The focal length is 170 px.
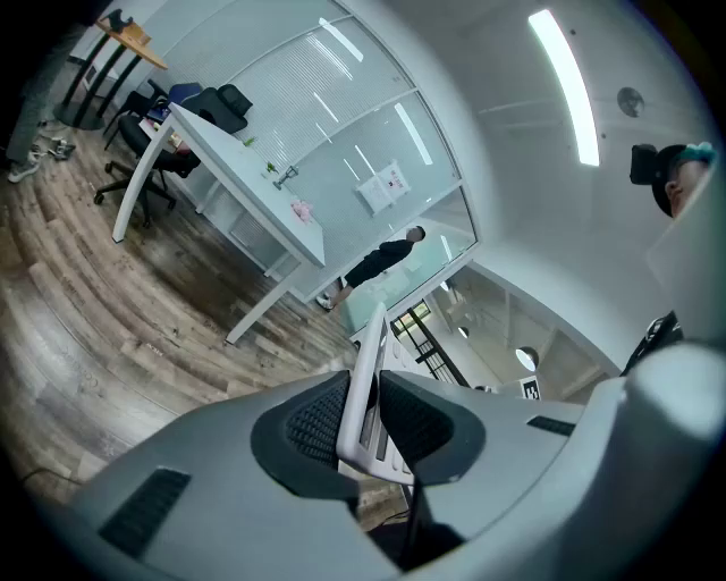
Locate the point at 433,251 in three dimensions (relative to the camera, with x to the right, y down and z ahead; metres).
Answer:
(1.074, -0.598, 2.465)

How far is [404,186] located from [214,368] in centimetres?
216.7

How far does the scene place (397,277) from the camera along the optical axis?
2.567 m

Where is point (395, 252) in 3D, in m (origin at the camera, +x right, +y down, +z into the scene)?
(0.444, -0.529, 2.321)

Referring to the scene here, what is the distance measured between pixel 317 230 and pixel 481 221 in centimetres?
229.4

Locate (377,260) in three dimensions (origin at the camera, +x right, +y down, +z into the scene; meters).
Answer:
(0.191, -0.416, 2.330)

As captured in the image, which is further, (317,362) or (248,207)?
(317,362)

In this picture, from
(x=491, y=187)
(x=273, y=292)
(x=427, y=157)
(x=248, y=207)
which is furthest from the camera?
(x=491, y=187)

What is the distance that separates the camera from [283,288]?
78.5cm

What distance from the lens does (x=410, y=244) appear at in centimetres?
233.4

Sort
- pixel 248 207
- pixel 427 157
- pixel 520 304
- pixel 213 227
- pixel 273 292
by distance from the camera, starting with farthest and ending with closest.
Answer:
pixel 520 304, pixel 427 157, pixel 213 227, pixel 273 292, pixel 248 207

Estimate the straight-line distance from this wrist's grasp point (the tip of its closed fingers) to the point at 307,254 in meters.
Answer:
0.697

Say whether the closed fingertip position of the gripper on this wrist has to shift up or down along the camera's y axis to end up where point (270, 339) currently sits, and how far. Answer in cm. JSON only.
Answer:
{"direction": "down", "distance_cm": 32.7}

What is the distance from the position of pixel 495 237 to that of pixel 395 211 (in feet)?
6.043

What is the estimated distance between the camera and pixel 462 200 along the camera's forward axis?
1.951 m

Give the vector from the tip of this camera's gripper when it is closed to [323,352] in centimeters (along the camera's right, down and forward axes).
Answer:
(-42.8, 60.6, 163.4)

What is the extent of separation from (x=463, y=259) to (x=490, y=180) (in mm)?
1201

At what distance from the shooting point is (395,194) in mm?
1667

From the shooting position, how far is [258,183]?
672 mm

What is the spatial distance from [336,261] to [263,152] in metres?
1.317

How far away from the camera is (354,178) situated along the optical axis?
59.45 inches

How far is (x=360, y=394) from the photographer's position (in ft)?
0.310

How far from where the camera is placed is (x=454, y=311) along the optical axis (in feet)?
17.207

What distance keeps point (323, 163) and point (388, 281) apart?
1.780m

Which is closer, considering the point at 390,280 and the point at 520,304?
the point at 390,280

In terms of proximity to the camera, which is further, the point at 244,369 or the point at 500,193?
the point at 500,193

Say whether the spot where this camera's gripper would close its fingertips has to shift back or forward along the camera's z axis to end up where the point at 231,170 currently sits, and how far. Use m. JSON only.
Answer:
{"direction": "forward", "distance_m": 0.370}
